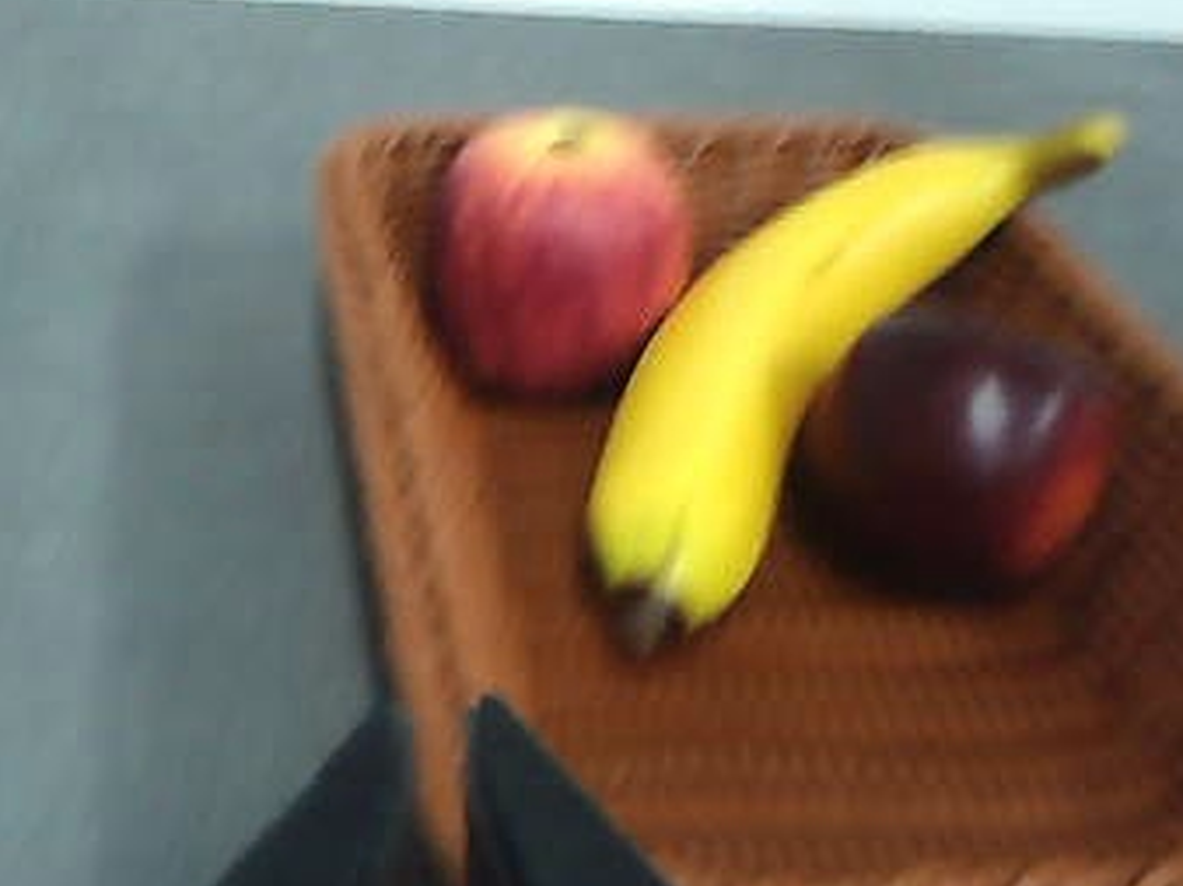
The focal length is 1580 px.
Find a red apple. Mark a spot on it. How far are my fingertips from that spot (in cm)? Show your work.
Where the fingertips would meet: at (451, 747), depth ≈ 12.3 cm
Red apple: at (565, 222), depth ≈ 39.9 cm
Ahead = object depth − fingertip depth = 39.9 − 12.3 = 27.6 cm
Right of the fingertips ≈ 3.1 cm
Down from the fingertips ≈ -6.6 cm
Distance = √(ahead² + right² + down²) = √(27.6² + 3.1² + (-6.6)²) = 28.5 cm
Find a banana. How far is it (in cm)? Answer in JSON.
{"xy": [775, 313], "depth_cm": 39.9}
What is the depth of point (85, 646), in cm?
35.5
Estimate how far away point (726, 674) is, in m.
0.350
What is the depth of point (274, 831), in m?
0.100
